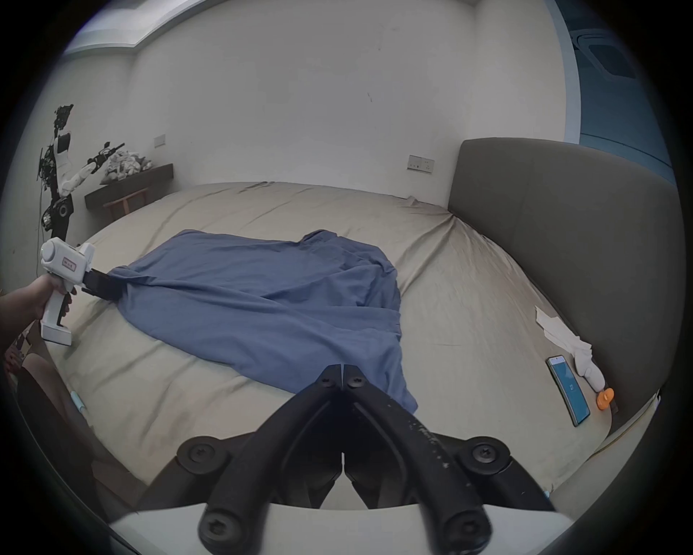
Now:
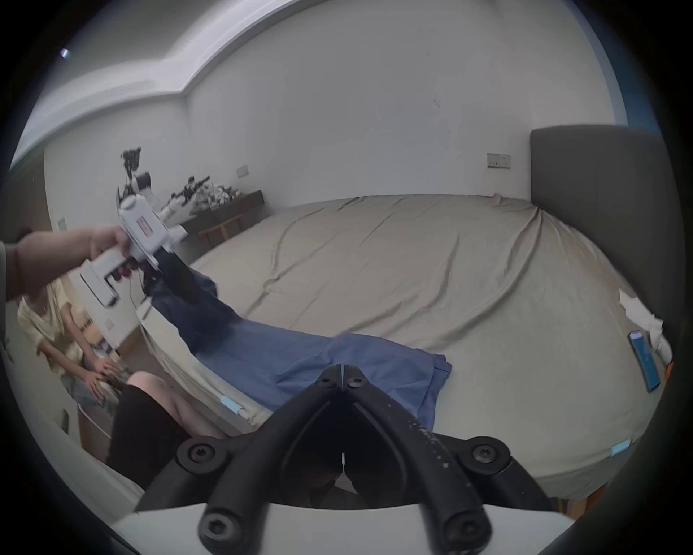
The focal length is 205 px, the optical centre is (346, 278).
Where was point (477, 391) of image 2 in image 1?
hidden
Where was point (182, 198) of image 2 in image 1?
[93, 165]
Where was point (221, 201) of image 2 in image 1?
[130, 171]
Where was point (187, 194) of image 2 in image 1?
[99, 160]
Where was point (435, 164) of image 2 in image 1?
[352, 158]
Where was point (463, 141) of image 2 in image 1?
[387, 139]
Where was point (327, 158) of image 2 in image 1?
[243, 137]
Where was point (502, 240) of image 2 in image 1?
[400, 239]
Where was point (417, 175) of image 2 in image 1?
[331, 166]
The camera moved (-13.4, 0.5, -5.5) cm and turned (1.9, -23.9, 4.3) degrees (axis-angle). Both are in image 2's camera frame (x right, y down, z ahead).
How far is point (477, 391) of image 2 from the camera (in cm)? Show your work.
Same point in image 1: hidden, so can't triangulate
Estimated depth ≈ 22.4 cm
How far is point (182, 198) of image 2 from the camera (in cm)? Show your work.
Same point in image 1: (93, 165)
Lens distortion: too large to triangulate
Estimated depth ≈ 116.1 cm
